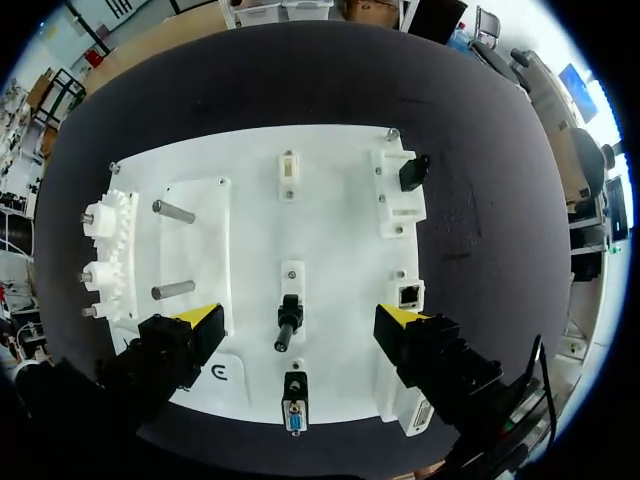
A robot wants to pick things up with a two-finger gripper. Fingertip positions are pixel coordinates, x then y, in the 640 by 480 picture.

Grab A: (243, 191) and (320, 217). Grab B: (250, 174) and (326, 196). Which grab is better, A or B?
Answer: B

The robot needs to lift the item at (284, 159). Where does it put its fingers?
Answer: [[266, 175], [315, 175]]

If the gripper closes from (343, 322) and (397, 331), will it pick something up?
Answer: No

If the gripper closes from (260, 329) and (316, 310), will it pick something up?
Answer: Yes

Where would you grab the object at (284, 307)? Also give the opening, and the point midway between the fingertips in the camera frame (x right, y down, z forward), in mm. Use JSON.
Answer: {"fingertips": [[259, 308], [320, 323]], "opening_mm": 32, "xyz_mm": [-9, 43, 103]}

